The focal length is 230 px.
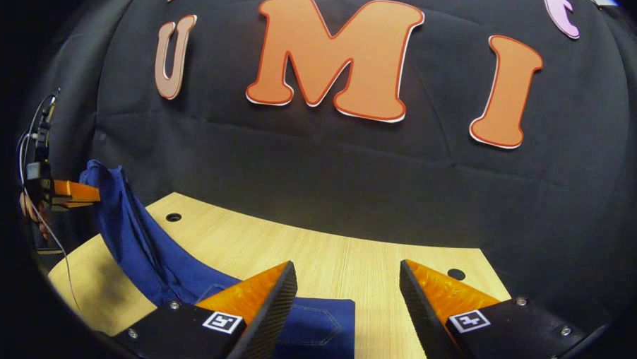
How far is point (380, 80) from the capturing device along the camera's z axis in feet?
1.46

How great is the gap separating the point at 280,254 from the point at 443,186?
0.48 meters

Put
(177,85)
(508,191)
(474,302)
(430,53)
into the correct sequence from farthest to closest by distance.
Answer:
(177,85)
(508,191)
(430,53)
(474,302)

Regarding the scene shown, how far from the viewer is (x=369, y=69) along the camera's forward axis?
438 millimetres

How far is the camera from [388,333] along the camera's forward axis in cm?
32.2

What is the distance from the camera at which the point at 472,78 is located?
1.268 ft

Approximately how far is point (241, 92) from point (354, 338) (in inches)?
26.36

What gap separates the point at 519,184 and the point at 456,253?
31.9 cm

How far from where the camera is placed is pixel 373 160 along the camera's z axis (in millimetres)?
547

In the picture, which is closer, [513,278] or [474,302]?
[474,302]

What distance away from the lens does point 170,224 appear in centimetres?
63.0

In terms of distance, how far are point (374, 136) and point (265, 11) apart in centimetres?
46.3

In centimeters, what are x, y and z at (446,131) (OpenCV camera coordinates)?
(30.1, -12.9, 46.6)

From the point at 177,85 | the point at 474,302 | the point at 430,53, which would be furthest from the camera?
the point at 177,85

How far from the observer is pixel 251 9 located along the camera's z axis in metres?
0.42

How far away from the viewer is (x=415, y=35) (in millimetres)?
375

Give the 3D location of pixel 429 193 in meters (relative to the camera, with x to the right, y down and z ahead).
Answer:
(0.292, 0.044, 0.554)

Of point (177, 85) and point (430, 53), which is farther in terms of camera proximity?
point (177, 85)

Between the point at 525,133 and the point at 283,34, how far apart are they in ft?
2.25

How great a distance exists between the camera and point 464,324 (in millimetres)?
58

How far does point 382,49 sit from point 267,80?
0.28 m

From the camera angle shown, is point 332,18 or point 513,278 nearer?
point 332,18

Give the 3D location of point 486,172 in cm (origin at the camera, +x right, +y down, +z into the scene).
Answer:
(44.5, -1.5, 48.5)
